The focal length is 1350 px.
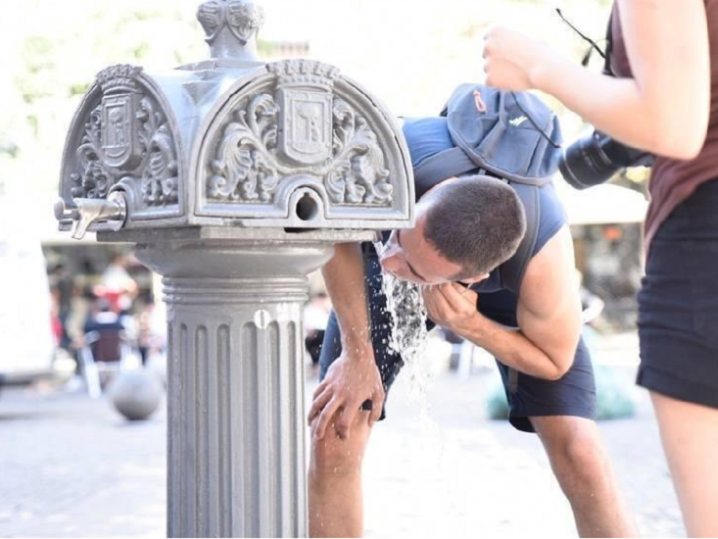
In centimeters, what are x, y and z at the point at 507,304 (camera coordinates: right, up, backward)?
(44, -10, -398)

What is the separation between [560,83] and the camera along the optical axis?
83.1 inches

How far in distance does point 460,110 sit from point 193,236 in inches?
53.0

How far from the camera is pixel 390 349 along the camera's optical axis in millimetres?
3911

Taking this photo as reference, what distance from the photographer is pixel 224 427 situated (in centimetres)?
264

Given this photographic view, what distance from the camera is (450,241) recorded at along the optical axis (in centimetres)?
315

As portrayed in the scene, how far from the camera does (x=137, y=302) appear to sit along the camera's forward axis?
19.3 meters

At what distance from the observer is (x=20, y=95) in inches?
766

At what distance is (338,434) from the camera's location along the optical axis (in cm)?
377

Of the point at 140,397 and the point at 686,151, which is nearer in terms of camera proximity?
the point at 686,151

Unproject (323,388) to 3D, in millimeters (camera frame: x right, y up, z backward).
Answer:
(-97, -326, -3697)

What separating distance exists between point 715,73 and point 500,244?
1.11m

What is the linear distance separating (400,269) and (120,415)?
31.8 feet

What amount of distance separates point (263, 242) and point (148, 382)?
9527 millimetres

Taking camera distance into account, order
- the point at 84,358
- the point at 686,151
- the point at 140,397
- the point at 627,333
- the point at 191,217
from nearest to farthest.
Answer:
the point at 686,151 < the point at 191,217 < the point at 140,397 < the point at 84,358 < the point at 627,333

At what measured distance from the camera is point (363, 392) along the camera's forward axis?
365 centimetres

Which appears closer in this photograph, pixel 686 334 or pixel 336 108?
pixel 686 334

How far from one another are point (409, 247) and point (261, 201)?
812mm

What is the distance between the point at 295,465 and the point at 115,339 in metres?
13.5

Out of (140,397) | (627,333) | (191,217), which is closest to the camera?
(191,217)

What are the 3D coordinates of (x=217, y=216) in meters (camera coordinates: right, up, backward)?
(-0.26, 0.10, -2.44)

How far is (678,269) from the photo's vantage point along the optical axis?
2078mm

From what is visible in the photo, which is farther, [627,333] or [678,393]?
[627,333]
